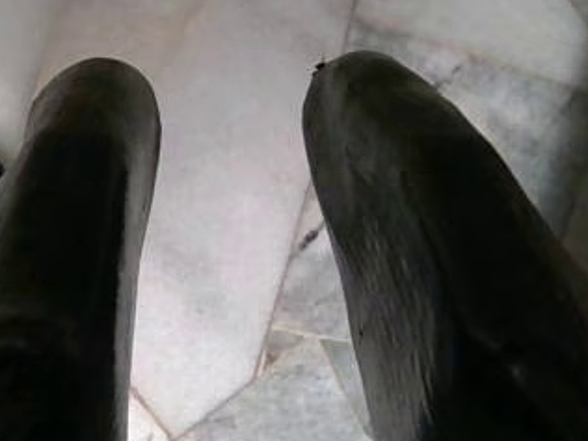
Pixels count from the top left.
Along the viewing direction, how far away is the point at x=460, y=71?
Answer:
684mm
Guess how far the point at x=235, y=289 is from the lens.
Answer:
663mm
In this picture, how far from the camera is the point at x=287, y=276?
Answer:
675mm
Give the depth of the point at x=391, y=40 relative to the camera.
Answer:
660mm
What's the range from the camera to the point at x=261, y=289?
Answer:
670mm
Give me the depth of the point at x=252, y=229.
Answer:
658mm
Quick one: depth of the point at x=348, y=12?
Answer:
645mm
